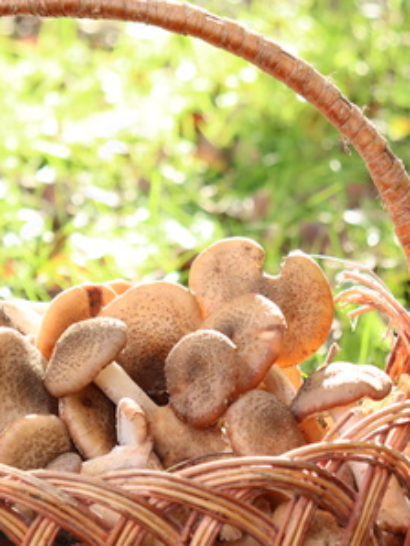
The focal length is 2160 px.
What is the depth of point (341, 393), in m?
1.028
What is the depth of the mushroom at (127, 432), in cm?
101.5
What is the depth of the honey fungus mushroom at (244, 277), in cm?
110.1
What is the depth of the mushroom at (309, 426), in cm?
107.7
